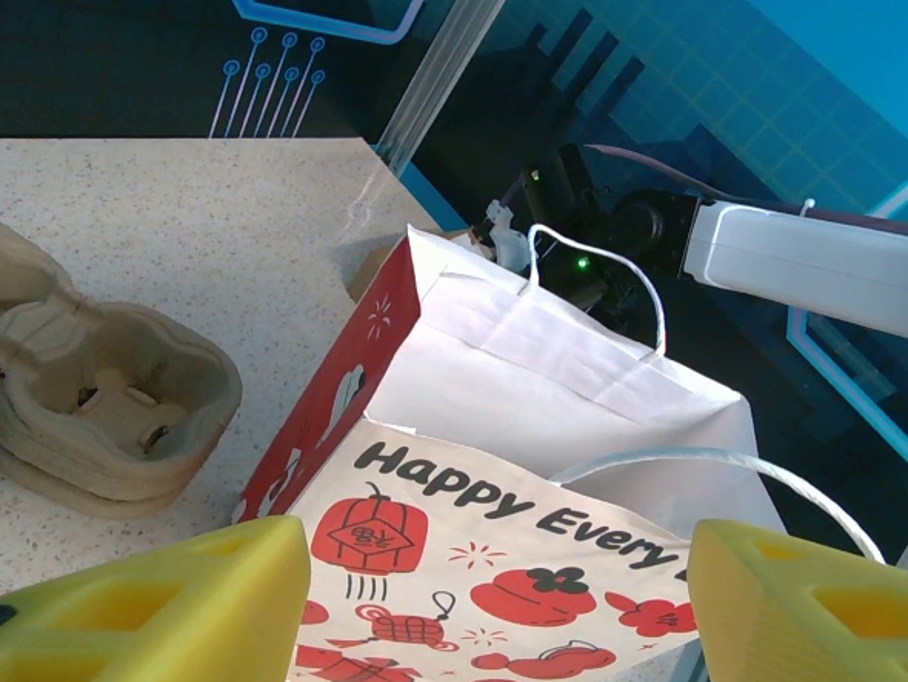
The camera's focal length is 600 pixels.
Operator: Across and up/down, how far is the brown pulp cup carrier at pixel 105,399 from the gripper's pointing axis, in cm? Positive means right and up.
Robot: (-23.5, -12.6)
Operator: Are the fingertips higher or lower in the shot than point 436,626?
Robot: higher
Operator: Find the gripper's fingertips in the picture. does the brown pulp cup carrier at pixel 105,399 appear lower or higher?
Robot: higher
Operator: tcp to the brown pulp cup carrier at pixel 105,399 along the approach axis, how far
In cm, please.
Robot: 22.5
